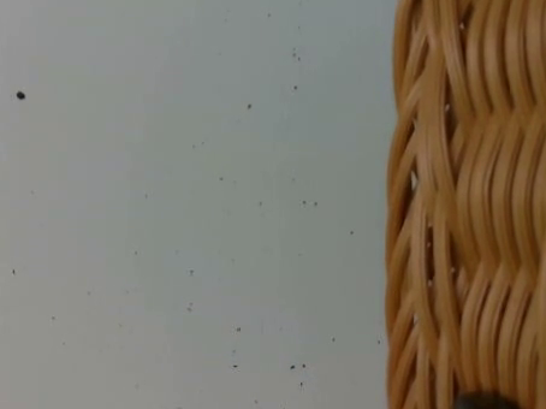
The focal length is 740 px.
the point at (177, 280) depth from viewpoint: 23.7 centimetres.
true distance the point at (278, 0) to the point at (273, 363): 12.5 centimetres.
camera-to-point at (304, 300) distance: 25.5 centimetres.
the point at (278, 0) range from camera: 25.9 centimetres.
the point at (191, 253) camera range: 24.0 centimetres.
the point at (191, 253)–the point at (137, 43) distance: 6.9 centimetres.
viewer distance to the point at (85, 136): 22.8 centimetres.
